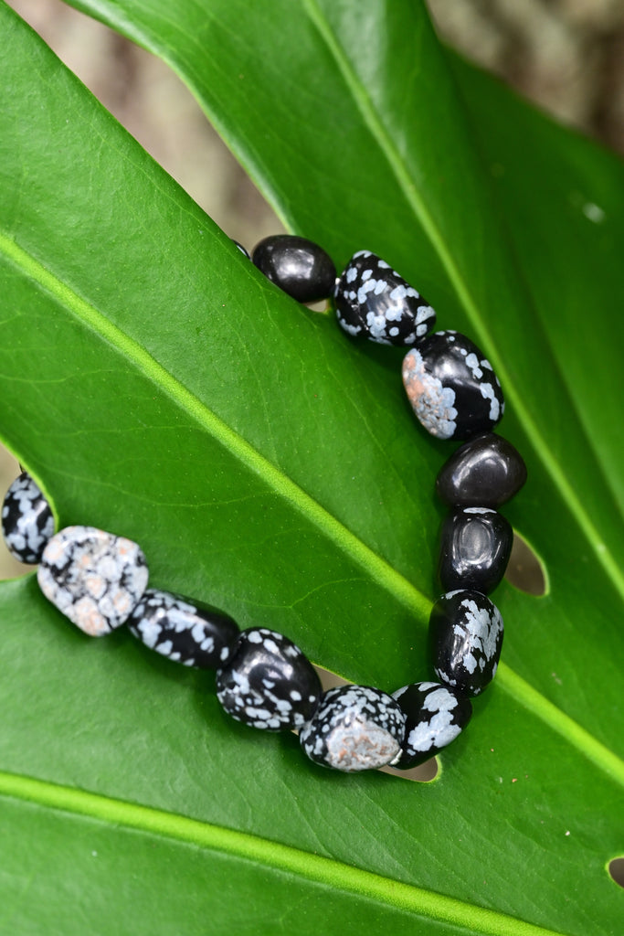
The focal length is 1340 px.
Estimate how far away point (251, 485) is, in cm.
17.8
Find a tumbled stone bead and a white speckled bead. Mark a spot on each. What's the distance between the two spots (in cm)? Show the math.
Tumbled stone bead: pixel (184, 629), depth: about 16.7 cm
White speckled bead: pixel (92, 578), depth: about 16.7 cm
Gap across the image: about 1.3 cm
Depth gap = 16.7 - 16.7 = 0.0 cm
Total distance = sqrt(gap across the image^2 + depth gap^2) = sqrt(1.3^2 + 0.0^2) = 1.3 cm
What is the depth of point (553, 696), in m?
0.200
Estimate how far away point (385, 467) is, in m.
0.190
